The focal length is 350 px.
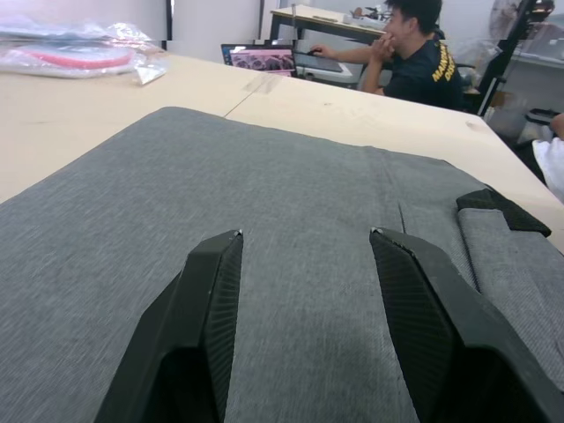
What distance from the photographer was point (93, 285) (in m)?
0.143

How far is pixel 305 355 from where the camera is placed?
12.1 cm

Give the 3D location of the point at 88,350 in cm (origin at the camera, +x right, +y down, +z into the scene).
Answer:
(-6.8, 4.8, 11.9)

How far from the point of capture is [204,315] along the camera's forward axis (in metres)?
0.061

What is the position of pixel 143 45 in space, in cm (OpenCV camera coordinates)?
(-25.3, -29.9, 62.0)

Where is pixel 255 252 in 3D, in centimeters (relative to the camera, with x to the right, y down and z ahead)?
(-1.4, 2.0, 16.8)

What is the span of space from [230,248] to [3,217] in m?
0.158

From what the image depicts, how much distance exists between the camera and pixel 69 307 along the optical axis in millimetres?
133

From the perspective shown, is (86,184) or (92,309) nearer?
(92,309)

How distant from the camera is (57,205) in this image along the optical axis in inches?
7.26

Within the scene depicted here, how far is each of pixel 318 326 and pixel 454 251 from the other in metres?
0.101

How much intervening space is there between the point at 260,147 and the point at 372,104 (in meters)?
0.366

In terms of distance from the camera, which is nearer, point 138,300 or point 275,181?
point 138,300

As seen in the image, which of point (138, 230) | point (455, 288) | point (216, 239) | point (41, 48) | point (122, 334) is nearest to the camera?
point (455, 288)

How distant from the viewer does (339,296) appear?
14.8 cm

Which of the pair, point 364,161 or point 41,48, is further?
point 41,48

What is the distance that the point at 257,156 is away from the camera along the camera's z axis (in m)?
0.270

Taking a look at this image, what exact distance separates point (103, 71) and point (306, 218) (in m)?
0.462

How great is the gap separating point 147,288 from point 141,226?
45 mm

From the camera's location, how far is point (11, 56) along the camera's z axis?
466mm

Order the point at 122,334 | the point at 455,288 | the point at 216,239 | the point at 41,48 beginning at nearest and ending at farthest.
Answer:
the point at 455,288 → the point at 216,239 → the point at 122,334 → the point at 41,48

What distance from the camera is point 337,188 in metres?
0.244

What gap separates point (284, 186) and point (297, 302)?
0.347ft
